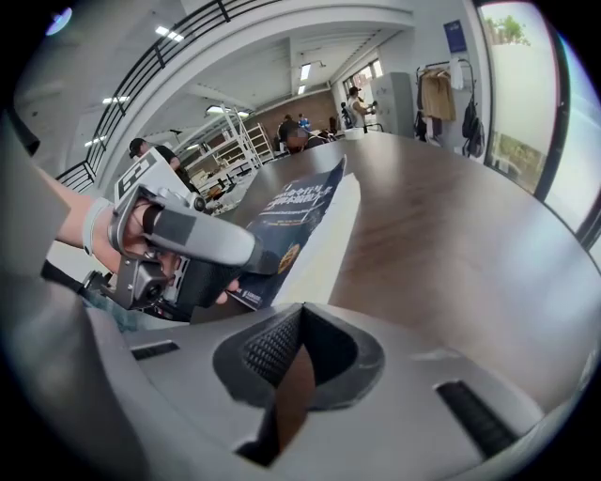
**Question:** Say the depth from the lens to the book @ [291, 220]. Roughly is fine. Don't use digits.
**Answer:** Twenty-three centimetres

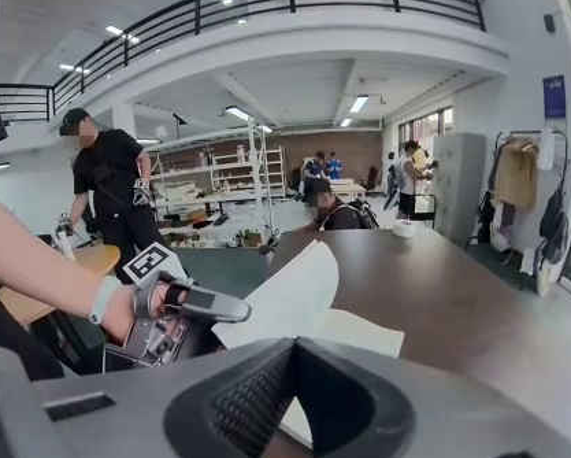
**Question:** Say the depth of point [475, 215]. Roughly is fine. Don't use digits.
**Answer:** Two hundred forty-seven centimetres

